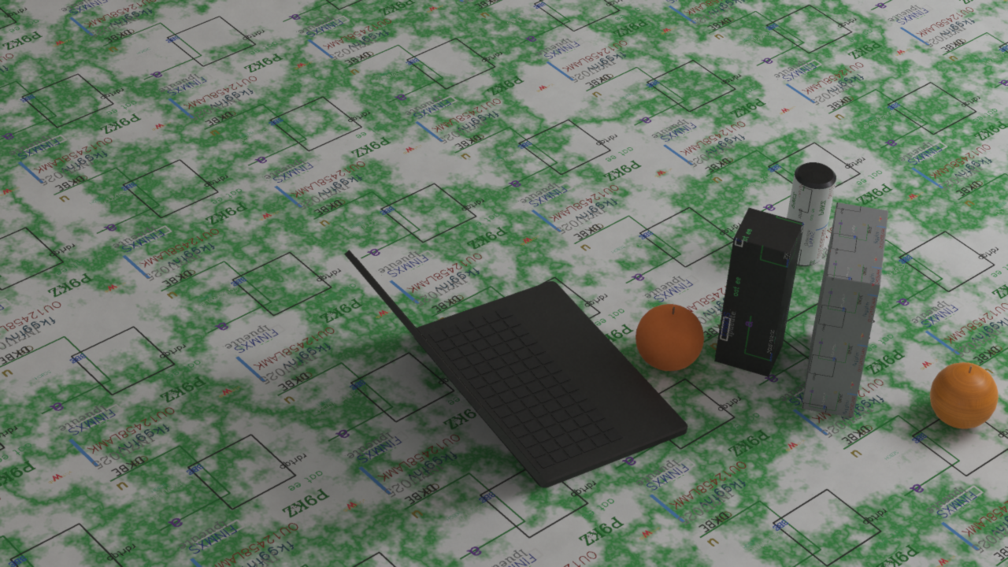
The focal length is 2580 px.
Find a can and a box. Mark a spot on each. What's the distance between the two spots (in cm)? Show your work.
Can: pixel (812, 208), depth ≈ 324.3 cm
Box: pixel (758, 291), depth ≈ 306.6 cm
Gap across the image ≈ 13.5 cm
Depth gap = 324.3 - 306.6 = 17.7 cm
Distance = √(gap across the image² + depth gap²) = √(13.5² + 17.7²) = 22.3 cm
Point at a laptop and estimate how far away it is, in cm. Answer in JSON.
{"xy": [545, 381], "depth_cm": 309.1}
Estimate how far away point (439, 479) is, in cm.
297.0
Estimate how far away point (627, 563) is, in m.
2.887
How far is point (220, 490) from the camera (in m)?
2.935
